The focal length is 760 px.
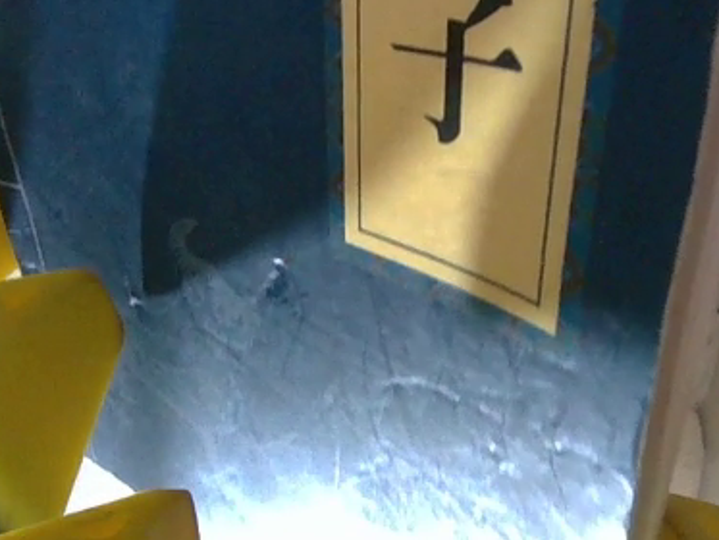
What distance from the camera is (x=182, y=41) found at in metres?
0.103

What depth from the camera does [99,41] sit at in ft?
0.366

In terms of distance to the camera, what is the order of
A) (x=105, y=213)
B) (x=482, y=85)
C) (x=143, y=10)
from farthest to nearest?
(x=105, y=213) > (x=143, y=10) > (x=482, y=85)

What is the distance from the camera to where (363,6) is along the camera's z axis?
0.278 ft

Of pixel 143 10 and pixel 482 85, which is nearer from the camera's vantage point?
pixel 482 85

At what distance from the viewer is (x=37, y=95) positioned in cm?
12.6

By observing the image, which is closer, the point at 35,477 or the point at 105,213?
the point at 35,477

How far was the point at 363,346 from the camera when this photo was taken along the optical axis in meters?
0.109

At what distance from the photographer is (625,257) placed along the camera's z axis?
79 millimetres

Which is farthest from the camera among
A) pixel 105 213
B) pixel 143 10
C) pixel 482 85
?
pixel 105 213

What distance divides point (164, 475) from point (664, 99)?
13.2cm

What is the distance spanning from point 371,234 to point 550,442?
0.036 metres

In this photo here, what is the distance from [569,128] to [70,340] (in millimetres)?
78

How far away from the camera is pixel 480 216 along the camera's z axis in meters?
0.087

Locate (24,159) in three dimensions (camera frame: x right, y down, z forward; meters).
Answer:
(-0.059, -0.020, 0.137)

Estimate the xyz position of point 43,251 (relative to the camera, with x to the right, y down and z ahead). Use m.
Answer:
(-0.060, -0.004, 0.147)

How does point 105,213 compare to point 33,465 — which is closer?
point 33,465

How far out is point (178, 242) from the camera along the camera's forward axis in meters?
0.122

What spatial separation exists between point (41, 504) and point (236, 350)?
0.120 ft

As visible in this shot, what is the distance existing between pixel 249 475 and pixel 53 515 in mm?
43

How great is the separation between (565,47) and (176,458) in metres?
0.118

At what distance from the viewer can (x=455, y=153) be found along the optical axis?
86mm

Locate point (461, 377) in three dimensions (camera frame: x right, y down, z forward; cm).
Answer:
(1.4, 1.4, 10.1)
